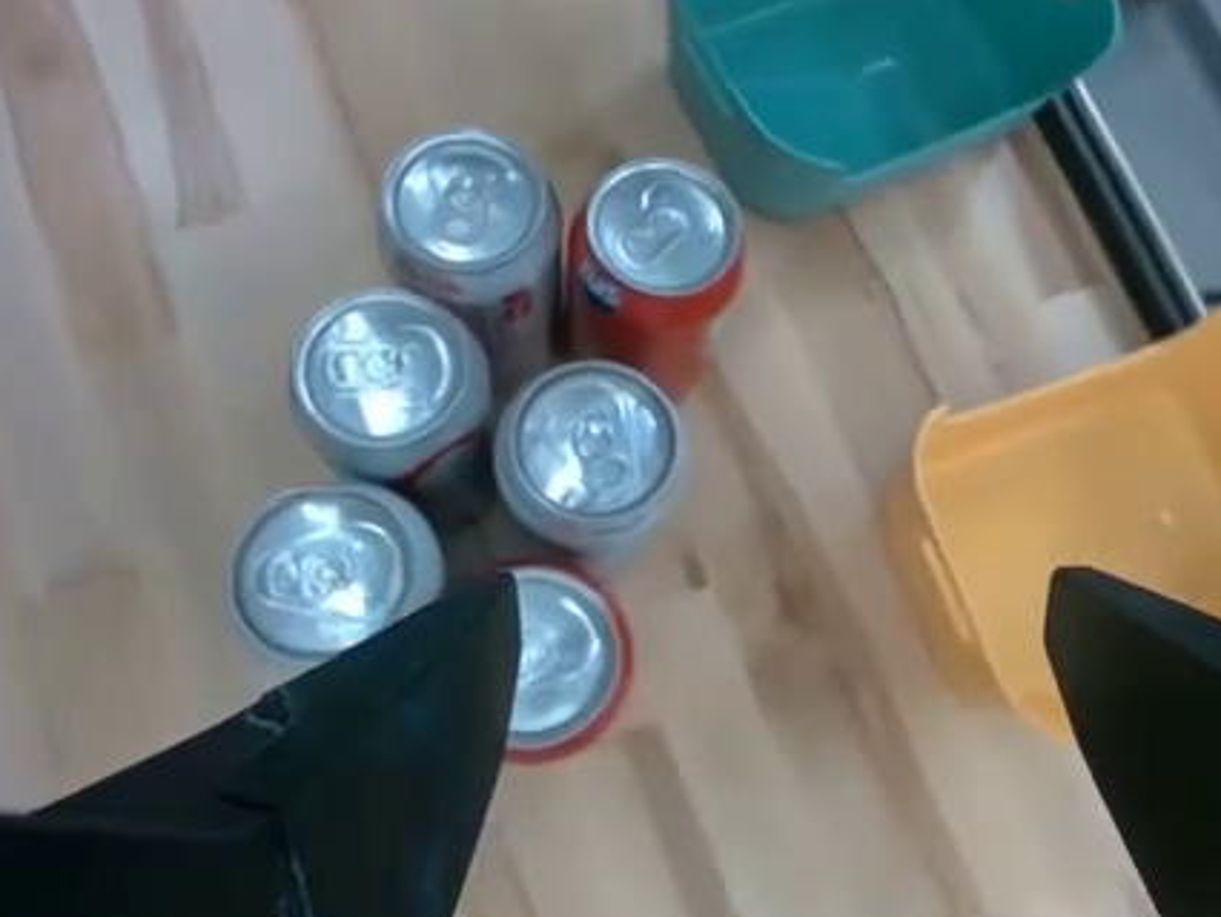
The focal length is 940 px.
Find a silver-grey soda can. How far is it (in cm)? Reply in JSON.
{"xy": [339, 565], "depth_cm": 28.1}
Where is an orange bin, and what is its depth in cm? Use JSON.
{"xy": [1173, 471], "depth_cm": 47.2}
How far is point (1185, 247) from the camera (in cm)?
154.6
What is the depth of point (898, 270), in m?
0.480
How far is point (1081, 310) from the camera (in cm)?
49.3
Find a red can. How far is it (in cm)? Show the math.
Location: (657, 224)
Opposite edges: (571, 235), (730, 300)
Span in the image = √((730 − 571)² + (300 − 235)²) = 172 px
Real span ≈ 6.0 cm
Depth = focal length × real span ÷ span in the image = 940 × 6.0 ÷ 172 = 32.8 cm
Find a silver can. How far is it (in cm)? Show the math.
Location: (468, 196)
Opposite edges: (436, 296), (551, 187)
Span in the image = √((551 − 436)² + (296 − 187)²) = 158 px
Real span ≈ 5.5 cm
Depth = focal length × real span ÷ span in the image = 940 × 5.5 ÷ 158 = 32.7 cm
